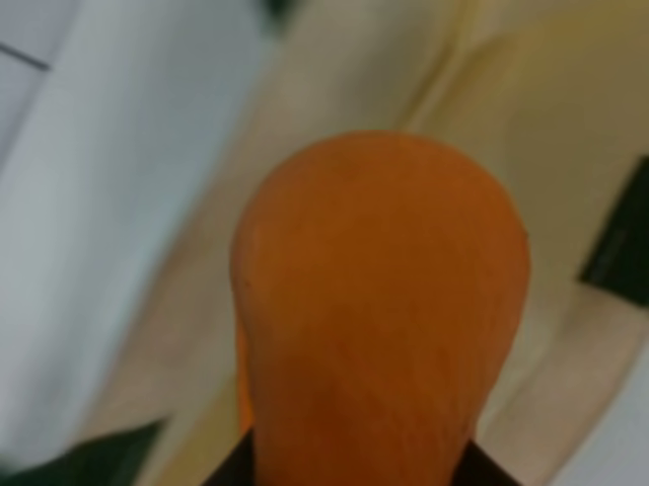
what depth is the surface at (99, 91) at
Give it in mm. ~249mm
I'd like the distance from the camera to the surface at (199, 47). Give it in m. ~0.238m
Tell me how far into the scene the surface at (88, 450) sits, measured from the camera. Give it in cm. ~9.0cm
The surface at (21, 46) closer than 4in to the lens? no
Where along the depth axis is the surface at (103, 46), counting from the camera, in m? ~0.245m
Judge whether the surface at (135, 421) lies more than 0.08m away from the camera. yes
